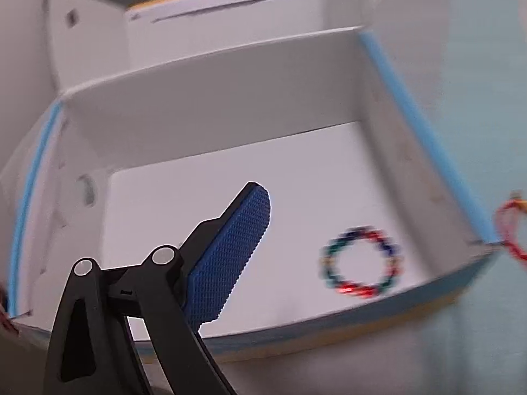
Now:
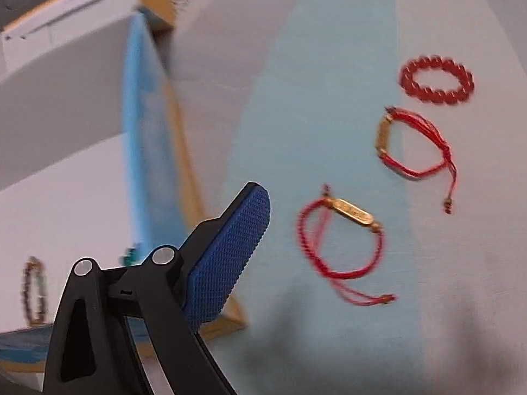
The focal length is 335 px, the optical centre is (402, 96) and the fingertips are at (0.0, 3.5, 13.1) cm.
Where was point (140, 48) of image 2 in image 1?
[390, 65]
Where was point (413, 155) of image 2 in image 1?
out of view
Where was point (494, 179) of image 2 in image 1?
out of view
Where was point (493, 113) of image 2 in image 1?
out of view
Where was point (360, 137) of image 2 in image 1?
out of view
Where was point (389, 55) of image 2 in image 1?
out of view
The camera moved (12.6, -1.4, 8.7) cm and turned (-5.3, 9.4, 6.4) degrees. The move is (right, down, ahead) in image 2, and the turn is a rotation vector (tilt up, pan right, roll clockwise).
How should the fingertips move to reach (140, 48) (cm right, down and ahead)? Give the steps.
In image 1: (390, 65)
Lens distortion: too large to triangulate
Depth ≈ 18.4 cm
Right of the camera ≈ -18.8 cm
Down from the camera ≈ -3.4 cm
Offset = (right, down, depth) - fingertips = (-18.8, -3.4, 18.4) - (0.0, 3.5, 13.1) = (-18.8, -6.9, 5.3) cm
Between the fingers? no
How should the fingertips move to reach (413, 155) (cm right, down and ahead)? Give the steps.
In image 1: out of view, so can't triangulate
Depth ≈ 27.5 cm
Right of the camera = (x - centre x) × depth / focal length = (413 - 402) × 27.5 / 335 = 0.9 cm
Down from the camera = (y - centre y) × depth / focal length = (155 - 96) × 27.5 / 335 = 4.8 cm
Offset = (right, down, depth) - fingertips = (0.9, 4.8, 27.5) - (0.0, 3.5, 13.1) = (0.9, 1.3, 14.4) cm
Between the fingers? no
